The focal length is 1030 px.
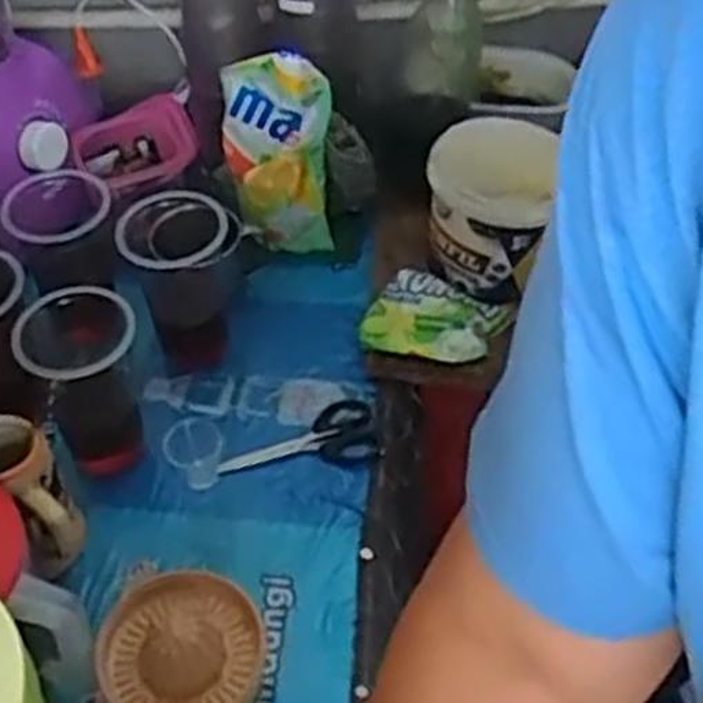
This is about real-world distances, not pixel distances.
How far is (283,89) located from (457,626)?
24.06 inches

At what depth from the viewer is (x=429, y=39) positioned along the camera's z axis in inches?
38.73

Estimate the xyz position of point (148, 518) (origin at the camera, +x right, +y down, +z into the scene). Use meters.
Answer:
(-0.161, 0.132, 0.822)

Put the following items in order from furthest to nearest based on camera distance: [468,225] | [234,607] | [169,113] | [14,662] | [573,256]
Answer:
[169,113] > [468,225] > [234,607] > [14,662] > [573,256]

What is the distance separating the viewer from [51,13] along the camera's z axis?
1.094m

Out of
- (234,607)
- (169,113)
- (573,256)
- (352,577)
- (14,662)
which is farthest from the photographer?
(169,113)

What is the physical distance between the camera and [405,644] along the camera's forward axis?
442 millimetres

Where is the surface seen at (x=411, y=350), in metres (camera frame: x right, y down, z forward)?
(0.051, -0.001, 0.894)

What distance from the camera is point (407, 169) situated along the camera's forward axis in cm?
99.4

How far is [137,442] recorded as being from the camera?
33.75 inches

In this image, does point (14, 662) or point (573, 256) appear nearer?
point (573, 256)

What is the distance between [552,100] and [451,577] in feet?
2.378

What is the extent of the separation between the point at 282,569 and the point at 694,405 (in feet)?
1.828

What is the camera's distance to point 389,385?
0.920 metres

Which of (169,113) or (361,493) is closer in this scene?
(361,493)

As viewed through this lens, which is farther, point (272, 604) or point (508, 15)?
point (508, 15)

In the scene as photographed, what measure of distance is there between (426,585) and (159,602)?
0.314 m

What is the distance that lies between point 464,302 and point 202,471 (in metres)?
0.289

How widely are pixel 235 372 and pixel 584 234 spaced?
65.9 centimetres

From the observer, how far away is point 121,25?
110.4cm

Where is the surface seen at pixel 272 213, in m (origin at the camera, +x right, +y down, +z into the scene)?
(-0.075, -0.131, 0.969)

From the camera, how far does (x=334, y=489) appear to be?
83.1 cm

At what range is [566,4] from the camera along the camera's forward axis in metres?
1.021
